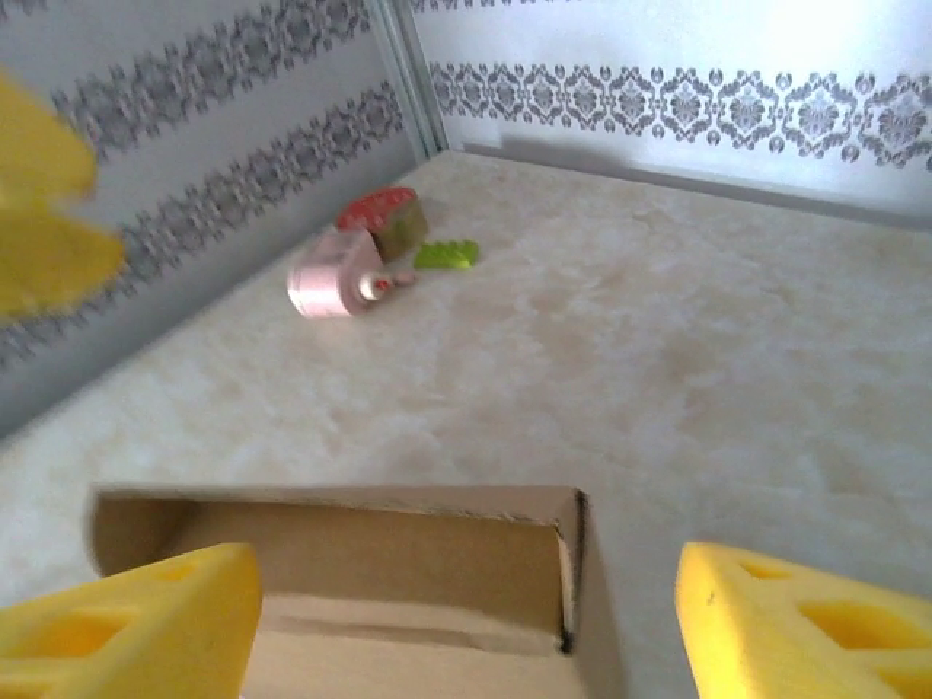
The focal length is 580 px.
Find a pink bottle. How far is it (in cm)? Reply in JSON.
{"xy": [338, 277], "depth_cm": 52.3}
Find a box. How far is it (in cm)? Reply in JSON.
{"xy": [468, 593], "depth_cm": 16.5}
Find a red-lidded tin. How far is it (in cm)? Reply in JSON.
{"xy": [389, 211], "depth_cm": 61.9}
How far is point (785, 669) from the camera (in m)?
0.07
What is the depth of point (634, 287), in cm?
48.5
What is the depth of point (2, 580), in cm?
42.8
